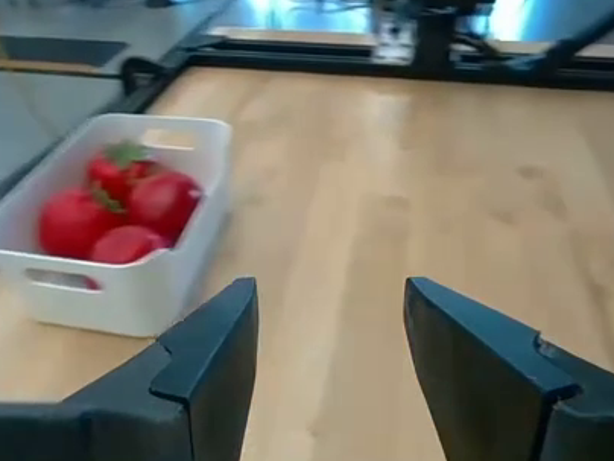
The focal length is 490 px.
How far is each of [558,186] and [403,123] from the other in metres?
0.190

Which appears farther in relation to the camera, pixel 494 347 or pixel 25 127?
pixel 25 127

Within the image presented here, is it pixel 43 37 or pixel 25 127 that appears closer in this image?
pixel 25 127

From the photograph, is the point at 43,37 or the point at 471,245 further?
the point at 43,37

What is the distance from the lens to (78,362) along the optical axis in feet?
1.136

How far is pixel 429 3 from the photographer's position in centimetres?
61.4

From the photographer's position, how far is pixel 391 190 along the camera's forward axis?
49.9 centimetres

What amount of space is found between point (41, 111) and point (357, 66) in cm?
249.2

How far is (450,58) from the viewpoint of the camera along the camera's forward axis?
0.686 meters

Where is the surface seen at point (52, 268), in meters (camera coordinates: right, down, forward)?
(-0.165, 0.025, 0.311)

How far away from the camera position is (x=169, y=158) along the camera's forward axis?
18.48 inches

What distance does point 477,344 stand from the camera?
2.94 inches

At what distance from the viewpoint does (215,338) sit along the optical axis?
0.076 meters

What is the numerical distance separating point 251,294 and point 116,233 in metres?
0.282

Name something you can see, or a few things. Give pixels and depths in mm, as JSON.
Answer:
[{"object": "red fruits", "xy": [117, 207], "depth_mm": 399}]

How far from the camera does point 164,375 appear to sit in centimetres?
6.4

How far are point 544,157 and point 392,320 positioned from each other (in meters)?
0.294

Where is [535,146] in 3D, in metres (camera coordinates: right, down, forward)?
(0.255, -0.093, 0.558)
